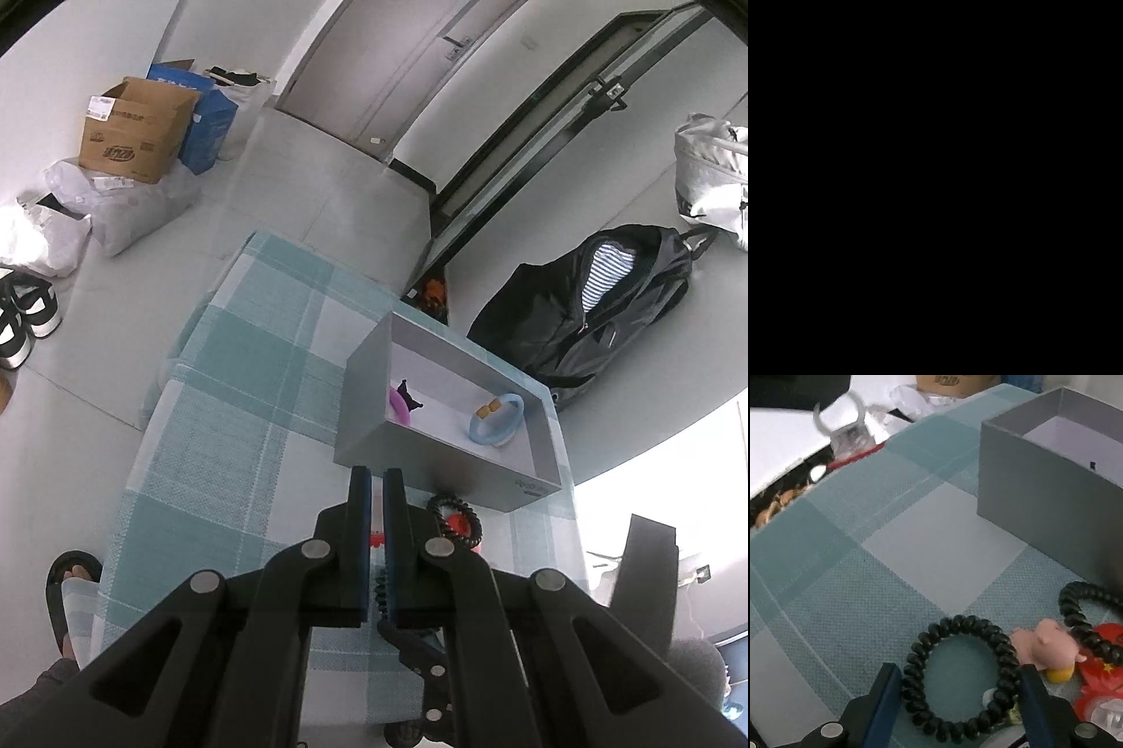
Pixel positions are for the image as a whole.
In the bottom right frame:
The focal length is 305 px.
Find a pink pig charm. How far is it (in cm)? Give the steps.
Pixel: (1046, 647)
Endpoints: (1018, 660), (1074, 639)
Size in pixels = √((1074 - 1018)² + (660 - 639)²) = 60 px
Real size ≈ 2.5 cm
Distance = focal length · real size / size in pixels = 305 · 2.5 / 60 = 12.7 cm
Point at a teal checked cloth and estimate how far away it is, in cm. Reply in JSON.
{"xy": [853, 565], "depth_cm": 16.3}
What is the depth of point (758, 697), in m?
0.12
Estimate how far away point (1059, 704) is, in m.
0.09
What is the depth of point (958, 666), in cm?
13.4
